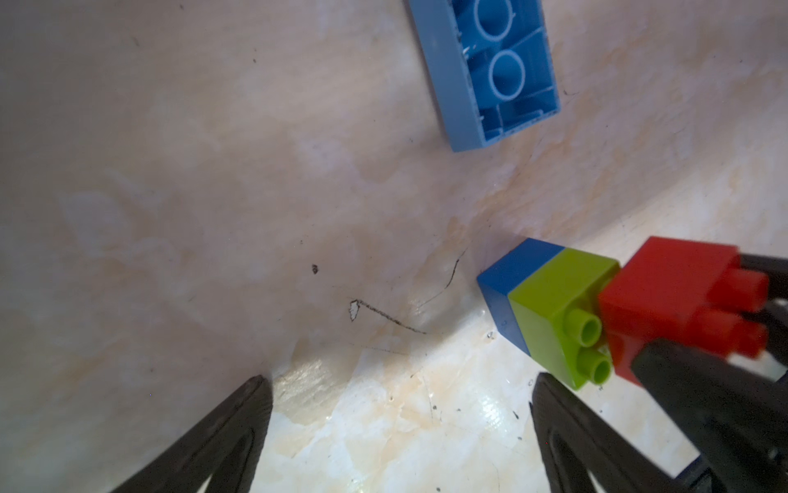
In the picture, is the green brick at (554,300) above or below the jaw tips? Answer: Above.
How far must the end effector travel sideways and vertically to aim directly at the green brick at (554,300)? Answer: Right 2.0 inches; up 1.2 inches.
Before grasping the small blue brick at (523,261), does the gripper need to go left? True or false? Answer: False.
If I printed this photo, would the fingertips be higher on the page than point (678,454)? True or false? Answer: True.
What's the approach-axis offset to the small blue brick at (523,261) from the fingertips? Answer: 1.4 inches.
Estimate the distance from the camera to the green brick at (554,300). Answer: 3.5 inches.
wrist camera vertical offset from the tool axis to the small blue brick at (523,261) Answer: Up 1.1 inches.
